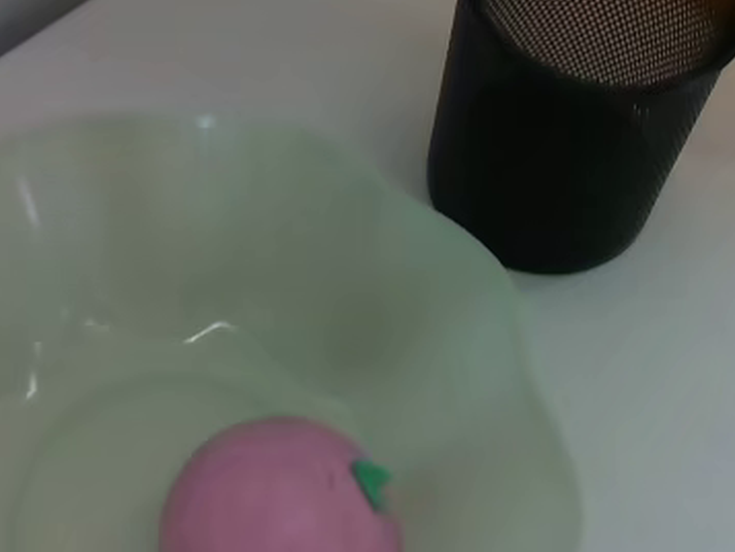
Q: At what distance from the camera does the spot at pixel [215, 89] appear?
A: about 17.5 inches
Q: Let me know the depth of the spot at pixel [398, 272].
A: about 14.5 inches
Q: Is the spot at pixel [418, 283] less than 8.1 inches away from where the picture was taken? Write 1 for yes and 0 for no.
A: 0
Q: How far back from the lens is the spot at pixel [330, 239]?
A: about 14.8 inches
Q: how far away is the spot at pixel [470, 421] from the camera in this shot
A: about 13.9 inches
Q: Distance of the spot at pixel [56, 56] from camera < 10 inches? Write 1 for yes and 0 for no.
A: 0
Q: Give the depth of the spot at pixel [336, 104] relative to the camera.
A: about 17.5 inches
